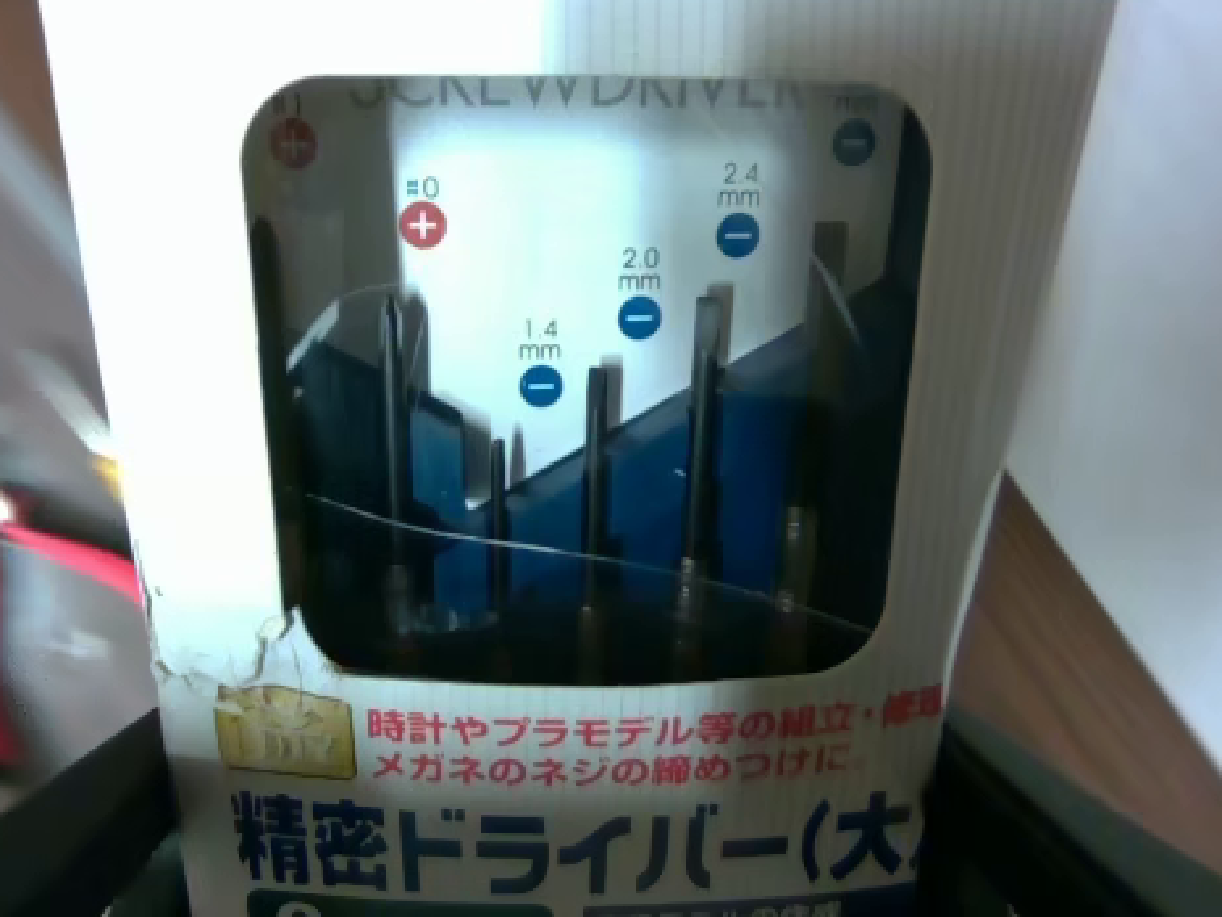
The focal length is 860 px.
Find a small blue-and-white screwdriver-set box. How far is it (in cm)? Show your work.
Pixel: (568, 248)
Endpoints: (119, 444), (1005, 444)
Size in the image = 1005 - 119 = 886 px
Physical size ≈ 6.9 cm
Depth = focal length · physical size / size in the image = 860 · 6.9 / 886 = 6.7 cm
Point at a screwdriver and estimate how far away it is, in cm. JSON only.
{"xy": [592, 613], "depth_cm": 7.3}
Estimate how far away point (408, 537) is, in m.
0.073
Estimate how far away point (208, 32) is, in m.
0.057
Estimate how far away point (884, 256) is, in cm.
6.5
